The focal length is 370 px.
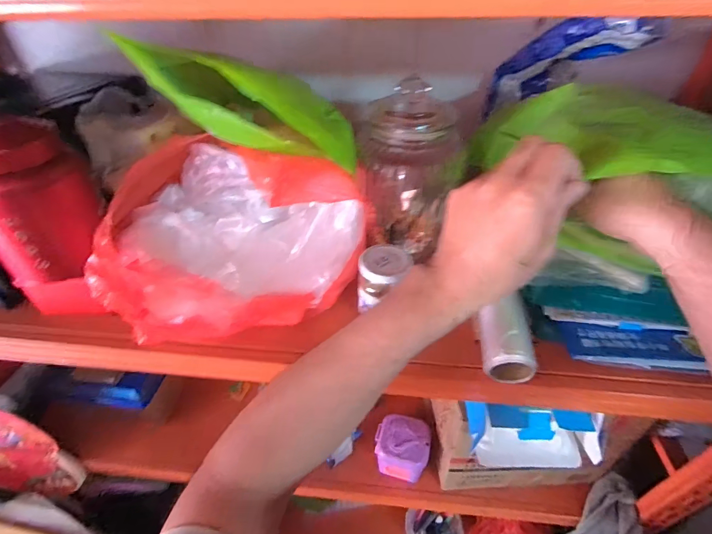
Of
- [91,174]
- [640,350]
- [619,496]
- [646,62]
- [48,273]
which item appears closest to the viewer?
[640,350]

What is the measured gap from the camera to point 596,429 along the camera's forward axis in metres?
0.421

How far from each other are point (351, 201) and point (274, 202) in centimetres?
9.2

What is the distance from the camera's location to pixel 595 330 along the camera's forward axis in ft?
1.298

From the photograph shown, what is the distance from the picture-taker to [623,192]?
27.7cm

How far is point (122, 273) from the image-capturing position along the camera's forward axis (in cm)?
39.6

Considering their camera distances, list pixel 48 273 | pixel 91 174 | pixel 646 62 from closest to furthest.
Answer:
pixel 48 273 < pixel 91 174 < pixel 646 62

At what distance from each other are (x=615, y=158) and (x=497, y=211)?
0.106m

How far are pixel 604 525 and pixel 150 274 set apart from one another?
2.578 feet

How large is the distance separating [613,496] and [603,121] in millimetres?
612

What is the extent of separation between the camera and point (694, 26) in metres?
0.504

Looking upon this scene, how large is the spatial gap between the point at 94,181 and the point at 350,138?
0.351 meters

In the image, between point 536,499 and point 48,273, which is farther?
point 536,499

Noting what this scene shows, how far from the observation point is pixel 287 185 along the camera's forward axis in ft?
1.128

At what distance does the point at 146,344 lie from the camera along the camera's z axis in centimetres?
35.6

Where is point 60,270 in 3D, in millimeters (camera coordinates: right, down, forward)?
(-345, 4, 429)

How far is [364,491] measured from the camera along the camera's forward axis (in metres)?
0.826

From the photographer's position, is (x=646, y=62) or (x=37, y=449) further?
(x=37, y=449)

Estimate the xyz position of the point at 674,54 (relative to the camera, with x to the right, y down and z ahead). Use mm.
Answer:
(461, -307, 532)

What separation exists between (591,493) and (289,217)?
67.0 cm

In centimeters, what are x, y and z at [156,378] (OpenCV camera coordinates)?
(-35.8, 20.1, 66.0)

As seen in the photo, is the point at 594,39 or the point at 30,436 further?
the point at 30,436

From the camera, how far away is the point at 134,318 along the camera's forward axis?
0.357 m
